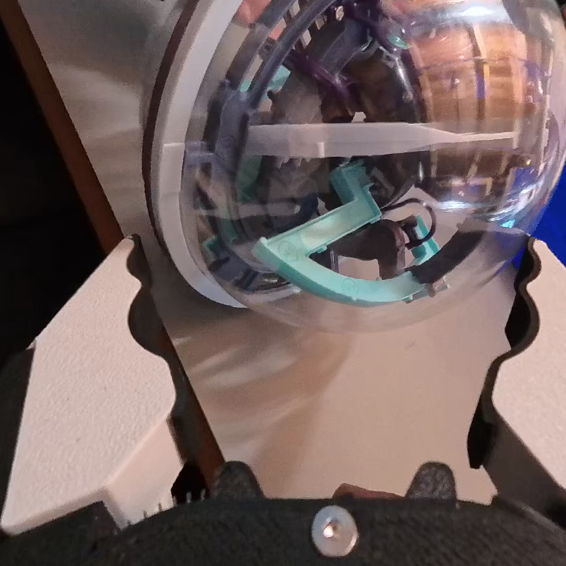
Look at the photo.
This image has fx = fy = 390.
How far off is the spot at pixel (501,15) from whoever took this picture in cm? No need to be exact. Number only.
10
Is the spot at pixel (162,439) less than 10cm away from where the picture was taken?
Yes.
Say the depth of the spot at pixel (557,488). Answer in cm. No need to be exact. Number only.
5
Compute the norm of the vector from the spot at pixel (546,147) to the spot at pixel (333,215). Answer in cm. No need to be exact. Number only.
7
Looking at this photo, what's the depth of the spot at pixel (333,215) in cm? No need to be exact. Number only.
11
